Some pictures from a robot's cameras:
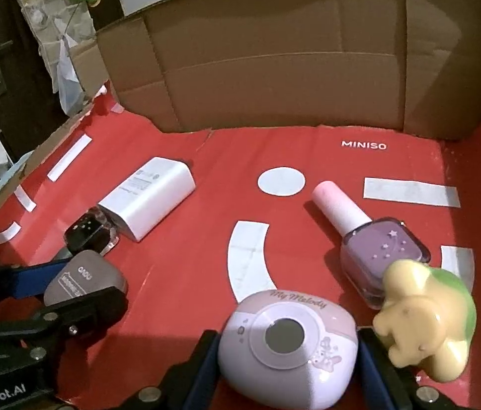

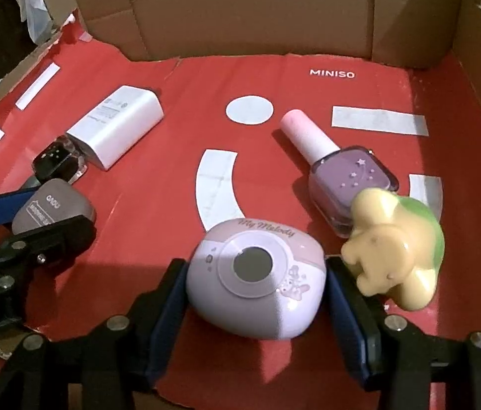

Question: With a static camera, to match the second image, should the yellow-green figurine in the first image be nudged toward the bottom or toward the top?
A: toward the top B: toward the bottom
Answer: A

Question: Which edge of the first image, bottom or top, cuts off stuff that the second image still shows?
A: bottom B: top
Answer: A

